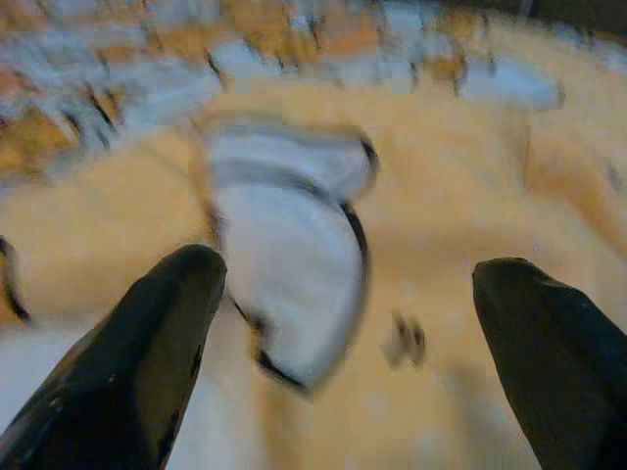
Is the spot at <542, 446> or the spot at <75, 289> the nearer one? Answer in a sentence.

Of the spot at <542, 446> and the spot at <75, 289>, the shallower in depth is the spot at <542, 446>.

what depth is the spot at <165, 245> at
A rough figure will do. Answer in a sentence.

Along the camera's viewing axis, the spot at <165, 245> is 19 cm out.

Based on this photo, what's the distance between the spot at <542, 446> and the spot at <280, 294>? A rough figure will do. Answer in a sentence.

The vector from the spot at <542, 446> to the spot at <280, 294> has a length of 12 cm.

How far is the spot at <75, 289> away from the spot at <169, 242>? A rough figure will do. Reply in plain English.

Straight-line distance, the spot at <75, 289> to the spot at <169, 242>: 5 cm.

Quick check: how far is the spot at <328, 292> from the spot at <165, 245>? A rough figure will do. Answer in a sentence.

The 3D distance between the spot at <328, 292> and the spot at <165, 245> comes to 8 cm.

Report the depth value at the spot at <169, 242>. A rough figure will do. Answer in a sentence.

The depth of the spot at <169, 242> is 20 cm.

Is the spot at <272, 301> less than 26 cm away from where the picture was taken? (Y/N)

Y

